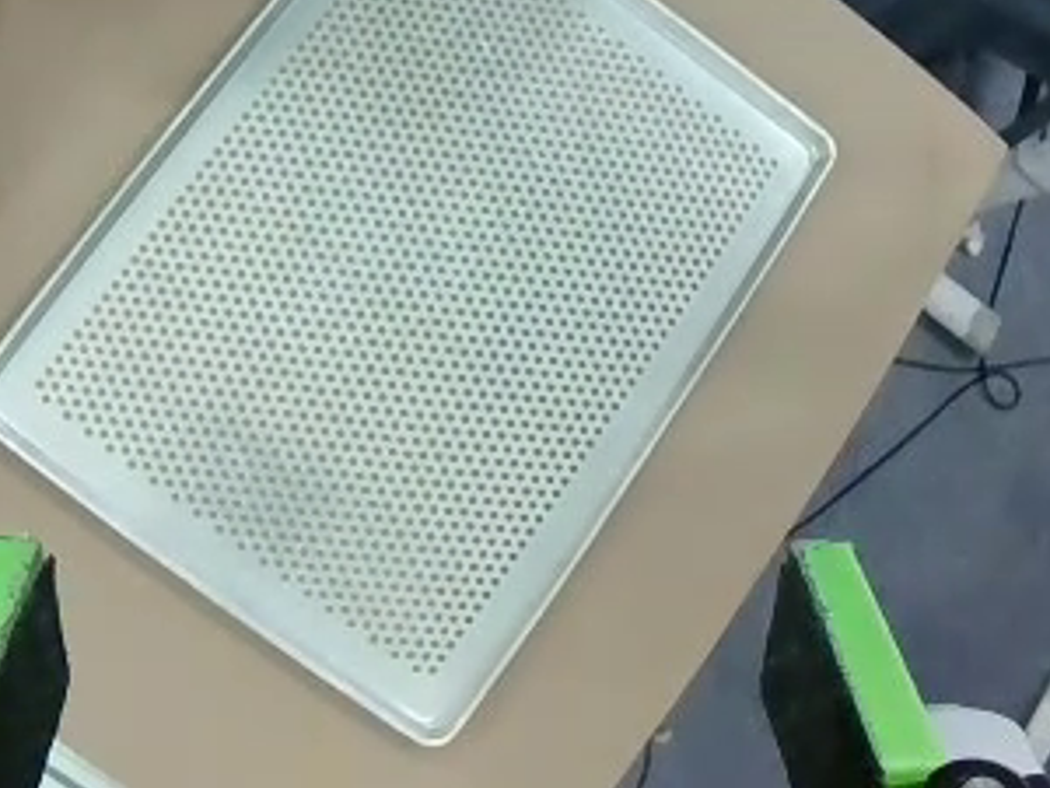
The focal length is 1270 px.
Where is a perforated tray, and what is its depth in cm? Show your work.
Pixel: (362, 358)
Opposite edges: (182, 112), (641, 457)
Apparent size = √((641 − 182)² + (457 − 112)²) = 574 px
Actual size ≈ 30.8 cm
Depth = focal length × actual size / apparent size = 1270 × 30.8 / 574 = 68.1 cm
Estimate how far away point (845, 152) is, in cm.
71.8
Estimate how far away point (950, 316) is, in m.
1.627
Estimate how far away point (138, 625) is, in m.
0.620
